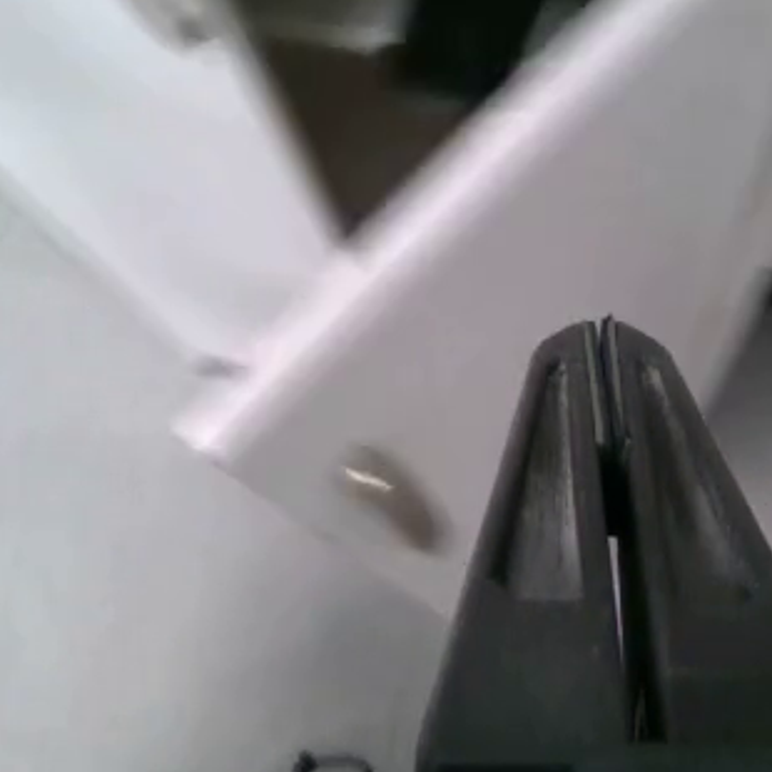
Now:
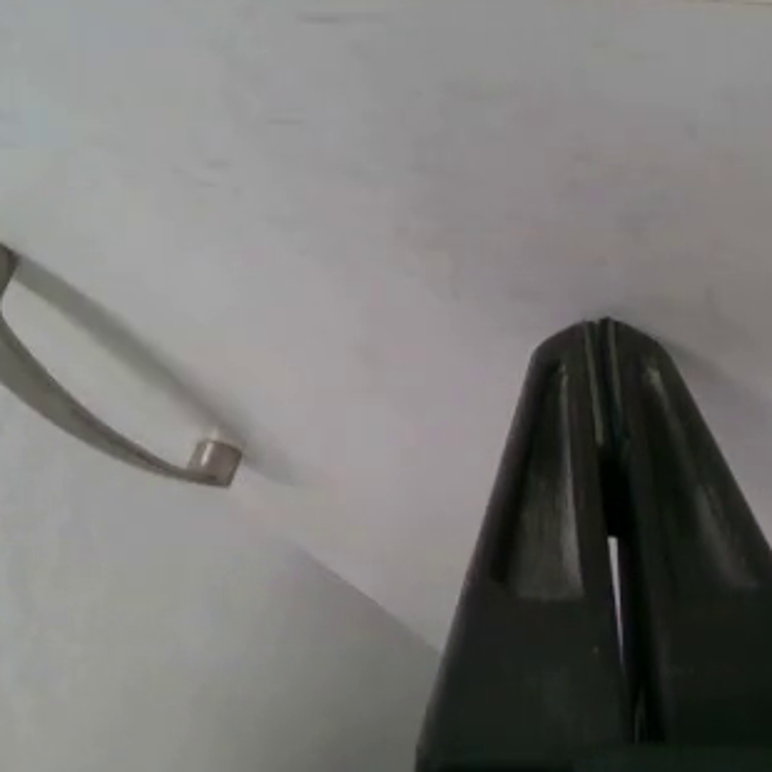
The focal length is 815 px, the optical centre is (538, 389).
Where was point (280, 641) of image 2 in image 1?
[243, 485]
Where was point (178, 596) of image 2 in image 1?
[144, 465]
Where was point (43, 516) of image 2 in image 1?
[3, 420]
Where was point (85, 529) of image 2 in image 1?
[46, 424]
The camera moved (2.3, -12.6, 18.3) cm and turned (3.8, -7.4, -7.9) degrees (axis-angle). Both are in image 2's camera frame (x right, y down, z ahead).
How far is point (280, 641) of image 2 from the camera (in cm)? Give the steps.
Same point in image 1: (243, 485)
Lens distortion: small
Without the rotation = (243, 485) rotated by (-3.8, 7.4, 7.9) degrees = (342, 502)
Disparity in y = 502 - 641 = -139 px
Pixels from centre = 502 - 389 = 113 px
Depth = (focal length × move down - pixels from centre × move ahead) / disparity = (815 × (-12.6) - 113 × 18.3) / (-139) = (-10269 - 2067.9) / (-139) = -12336.9 / (-139) = 88.8 cm
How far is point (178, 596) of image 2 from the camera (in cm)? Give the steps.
Same point in image 1: (144, 465)
Lens distortion: small
Without the rotation = (144, 465) rotated by (-3.8, 7.4, 7.9) degrees = (255, 469)
Disparity in y = 469 - 596 = -127 px
Pixels from centre = 469 - 389 = 80 px
Depth = (focal length × move down - pixels from centre × move ahead) / disparity = (815 × (-12.6) - 80 × 18.3) / (-127) = (-10269 - 1464) / (-127) = -11733 / (-127) = 92.4 cm
